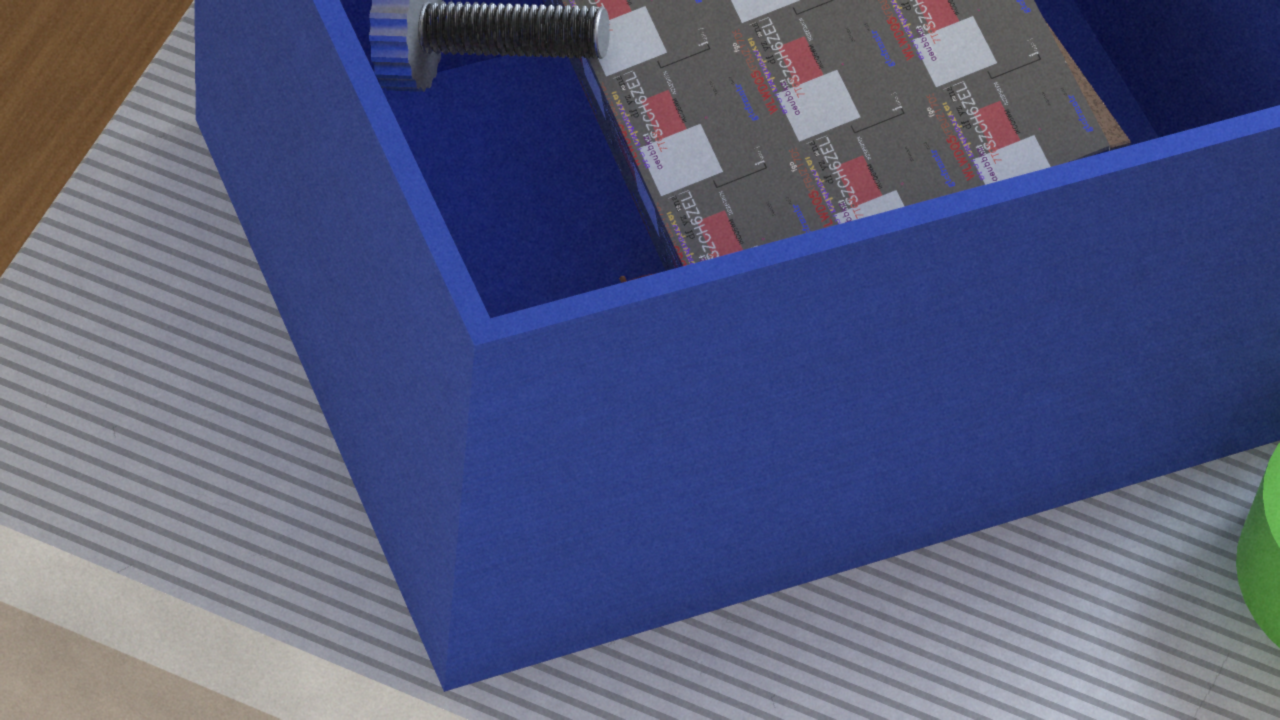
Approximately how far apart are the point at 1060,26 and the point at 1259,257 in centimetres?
27.5

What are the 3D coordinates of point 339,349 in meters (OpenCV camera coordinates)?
(-0.116, -0.004, 1.418)

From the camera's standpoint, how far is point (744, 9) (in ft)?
4.495

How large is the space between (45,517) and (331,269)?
0.506ft

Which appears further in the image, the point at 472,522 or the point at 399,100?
the point at 399,100

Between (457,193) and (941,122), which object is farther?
(457,193)

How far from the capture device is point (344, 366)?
4.649ft

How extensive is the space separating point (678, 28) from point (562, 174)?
198 millimetres

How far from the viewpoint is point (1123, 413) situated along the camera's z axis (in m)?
1.439

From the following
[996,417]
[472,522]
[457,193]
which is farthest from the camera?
[457,193]

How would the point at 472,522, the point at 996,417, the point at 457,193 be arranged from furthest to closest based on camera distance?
the point at 457,193
the point at 996,417
the point at 472,522

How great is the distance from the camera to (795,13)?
1.368 metres

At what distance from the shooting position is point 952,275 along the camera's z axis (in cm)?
131.0

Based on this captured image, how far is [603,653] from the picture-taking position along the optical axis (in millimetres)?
1419

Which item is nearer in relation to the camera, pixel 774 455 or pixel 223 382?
pixel 774 455

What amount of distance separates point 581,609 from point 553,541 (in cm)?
5.6

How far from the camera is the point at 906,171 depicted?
52.63 inches

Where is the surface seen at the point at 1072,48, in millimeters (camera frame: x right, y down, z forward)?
(191, -138, 1625)

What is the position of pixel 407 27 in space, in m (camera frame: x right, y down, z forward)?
(-0.085, -0.122, 1.353)

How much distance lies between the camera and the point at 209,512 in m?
1.442

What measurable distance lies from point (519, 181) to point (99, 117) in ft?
3.159

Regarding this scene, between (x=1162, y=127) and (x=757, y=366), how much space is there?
0.356 meters

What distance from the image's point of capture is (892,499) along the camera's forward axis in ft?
4.663
